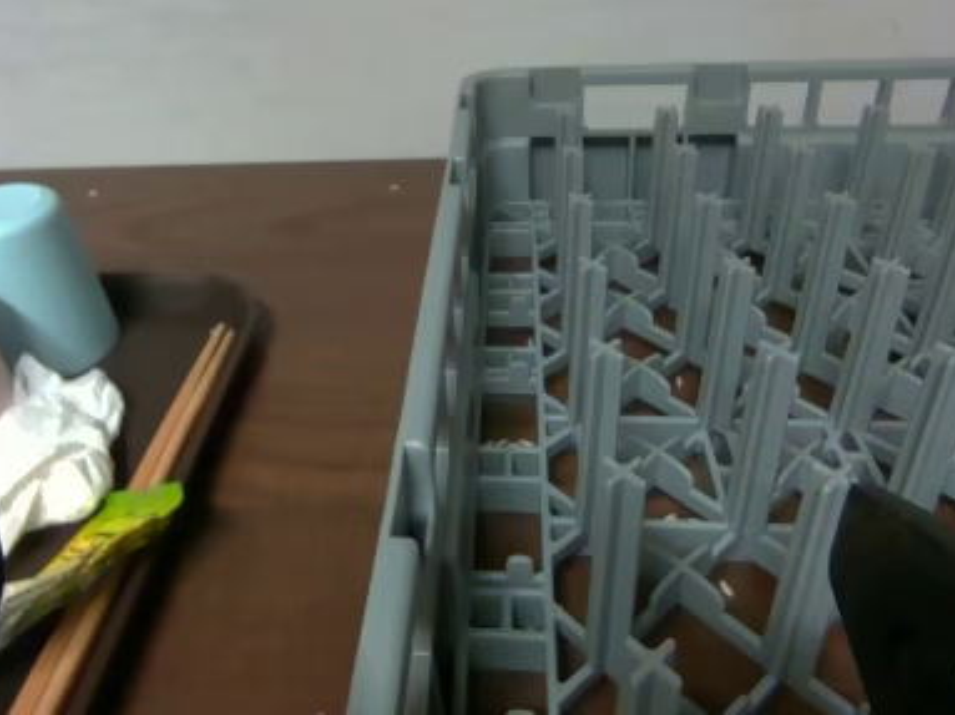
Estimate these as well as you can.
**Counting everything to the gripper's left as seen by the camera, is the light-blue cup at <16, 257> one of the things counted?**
yes

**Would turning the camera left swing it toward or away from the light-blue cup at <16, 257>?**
toward

